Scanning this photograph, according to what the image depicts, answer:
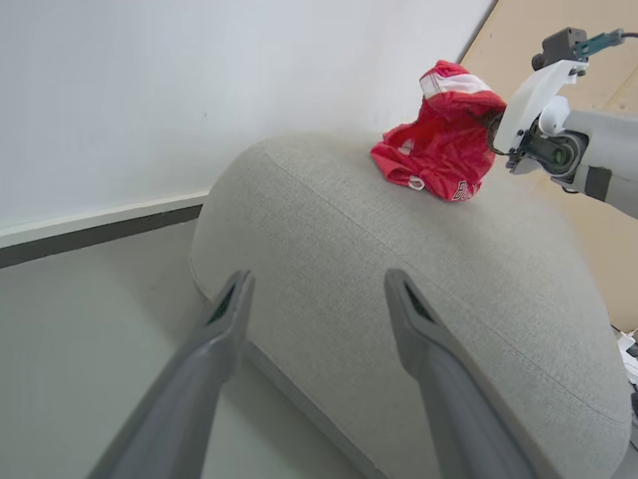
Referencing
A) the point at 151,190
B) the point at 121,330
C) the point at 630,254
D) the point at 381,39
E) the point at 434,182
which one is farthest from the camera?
the point at 630,254

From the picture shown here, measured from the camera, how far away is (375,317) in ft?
1.09

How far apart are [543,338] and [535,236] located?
0.21 m

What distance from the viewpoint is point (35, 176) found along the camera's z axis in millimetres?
438

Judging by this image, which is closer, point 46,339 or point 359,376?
point 359,376

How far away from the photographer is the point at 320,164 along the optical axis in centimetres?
40.1

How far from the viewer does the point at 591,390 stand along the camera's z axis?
0.963 feet

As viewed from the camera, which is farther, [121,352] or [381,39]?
[381,39]

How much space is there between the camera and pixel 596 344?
334 mm

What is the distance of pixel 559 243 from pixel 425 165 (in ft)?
0.87

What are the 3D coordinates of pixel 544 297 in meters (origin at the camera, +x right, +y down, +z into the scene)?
(0.253, 0.065, 0.360)

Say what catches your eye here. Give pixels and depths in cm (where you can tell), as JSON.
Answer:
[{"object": "seat", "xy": [417, 280]}, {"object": "striped red garment", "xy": [444, 146], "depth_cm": 40.6}]

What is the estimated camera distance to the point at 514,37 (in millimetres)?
1180

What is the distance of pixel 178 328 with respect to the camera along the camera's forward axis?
0.52 m

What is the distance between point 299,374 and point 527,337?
0.842 feet

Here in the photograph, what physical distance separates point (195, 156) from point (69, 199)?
0.24 metres

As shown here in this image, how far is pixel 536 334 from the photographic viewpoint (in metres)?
0.32

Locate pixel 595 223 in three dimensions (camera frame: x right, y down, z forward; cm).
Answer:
(91.7, -5.4, 106.7)
